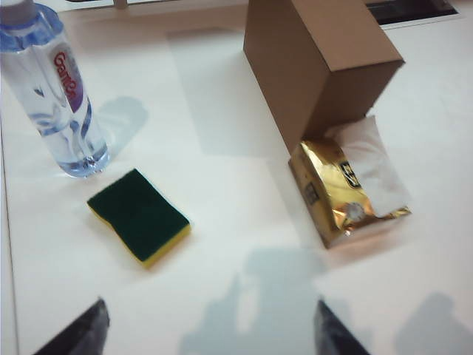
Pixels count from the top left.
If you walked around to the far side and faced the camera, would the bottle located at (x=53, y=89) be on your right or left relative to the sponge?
Right.

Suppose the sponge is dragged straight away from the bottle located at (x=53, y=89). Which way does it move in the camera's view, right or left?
Right.

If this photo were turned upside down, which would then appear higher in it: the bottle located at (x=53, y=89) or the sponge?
The sponge.

